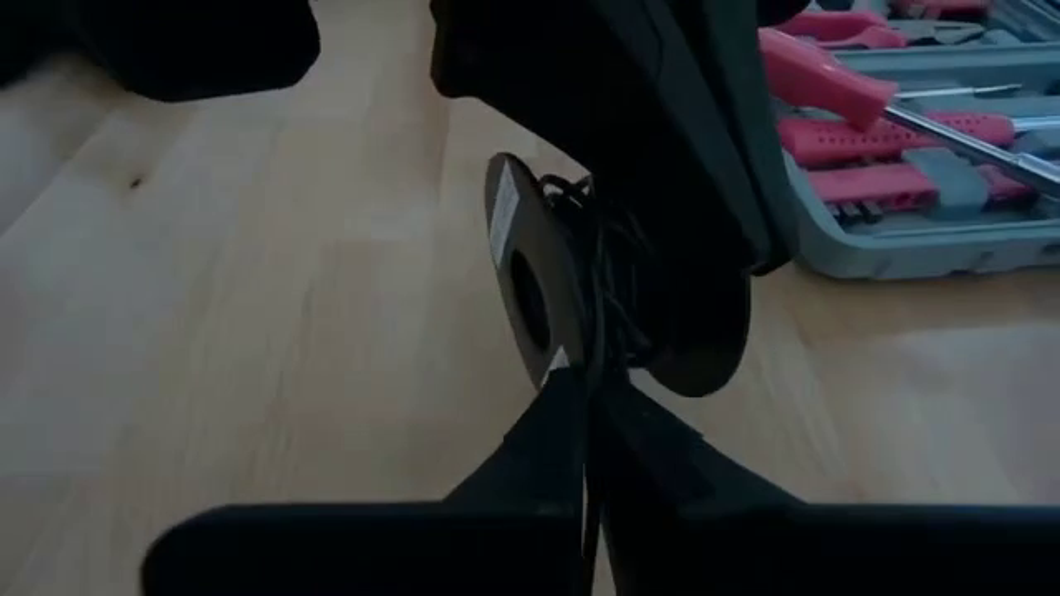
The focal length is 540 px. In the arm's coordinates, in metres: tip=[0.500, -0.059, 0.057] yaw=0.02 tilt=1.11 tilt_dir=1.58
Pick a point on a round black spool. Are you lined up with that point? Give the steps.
Round black spool: at (570, 283)
Where the gripper would land if it went straight down: (584, 392)
Gap right in the picture ≈ -0.003 m
Gap up in the picture ≈ 0.016 m
Picture right, in the arm's axes = (cos(yaw), sin(yaw)) = (cos(0.02), sin(0.02)) = (1.000, 0.020)
Picture up, in the arm's axes = (-sin(yaw), cos(yaw)) = (-0.020, 1.000)
Move = gap right × picture right + gap up × picture up = -0.003 × (1.000, 0.020) + 0.016 × (-0.020, 1.000) = (-0.003, 0.016) m
New position = tip + move = (0.500, -0.059) + (-0.003, 0.016) = (0.497, -0.043) m
Length of the move = √((-0.003)² + 0.016²) = 0.016 m
Lined up (within 0.02 m)? 0.016 < 0.02, so yes
